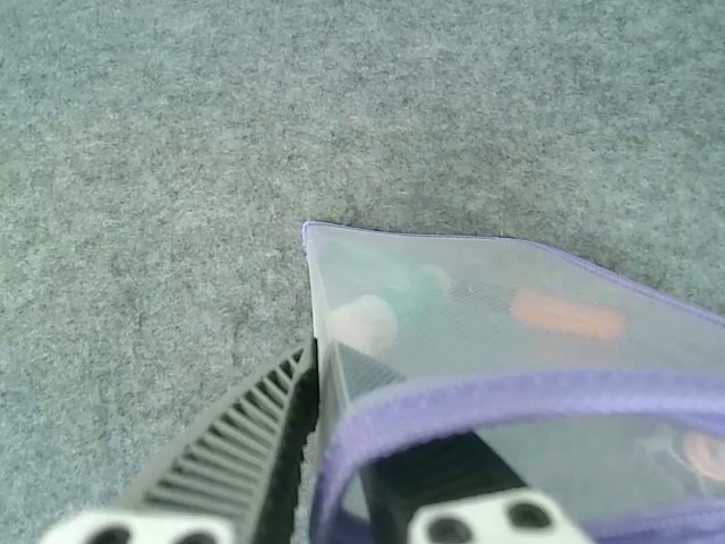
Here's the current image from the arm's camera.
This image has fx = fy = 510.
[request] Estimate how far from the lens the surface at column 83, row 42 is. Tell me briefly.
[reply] Roughly 12.6 inches from the viewpoint.
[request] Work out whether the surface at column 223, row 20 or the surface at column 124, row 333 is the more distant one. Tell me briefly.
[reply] The surface at column 223, row 20 is further away.
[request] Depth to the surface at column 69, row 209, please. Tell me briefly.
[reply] About 11.5 inches.
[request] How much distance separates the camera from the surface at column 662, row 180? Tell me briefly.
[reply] The camera is 11.9 inches from the surface at column 662, row 180.
